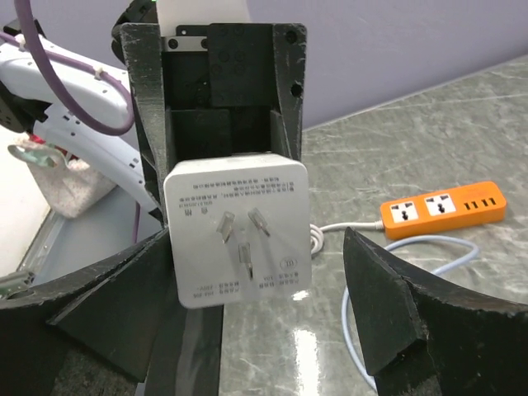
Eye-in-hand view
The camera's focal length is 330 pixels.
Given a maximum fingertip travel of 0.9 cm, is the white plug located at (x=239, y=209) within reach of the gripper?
no
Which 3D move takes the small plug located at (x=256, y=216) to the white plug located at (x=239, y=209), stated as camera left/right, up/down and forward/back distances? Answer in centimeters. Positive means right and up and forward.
-0.7, 0.3, 0.0
